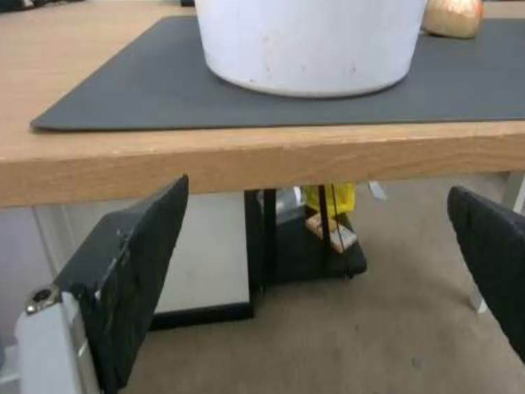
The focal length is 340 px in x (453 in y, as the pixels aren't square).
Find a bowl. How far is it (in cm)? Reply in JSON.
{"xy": [311, 16], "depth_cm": 23.5}
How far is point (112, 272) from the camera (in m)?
0.08
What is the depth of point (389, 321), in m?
1.15
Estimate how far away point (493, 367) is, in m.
1.03
